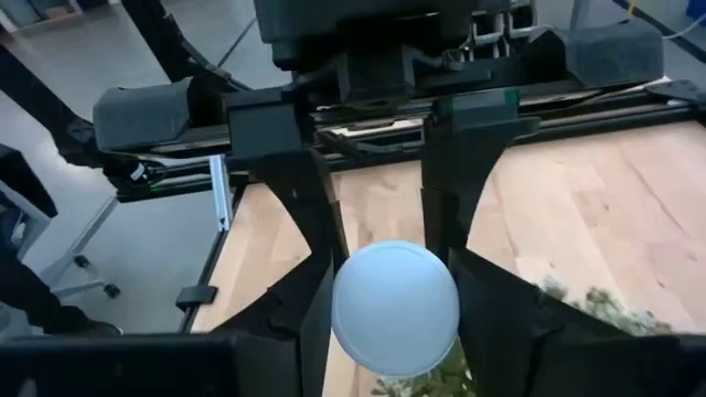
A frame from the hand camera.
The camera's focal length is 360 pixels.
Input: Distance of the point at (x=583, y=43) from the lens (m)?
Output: 0.107 metres
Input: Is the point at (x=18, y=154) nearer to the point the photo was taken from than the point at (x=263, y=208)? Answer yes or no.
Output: no
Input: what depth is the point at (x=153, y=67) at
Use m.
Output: 3.562 metres
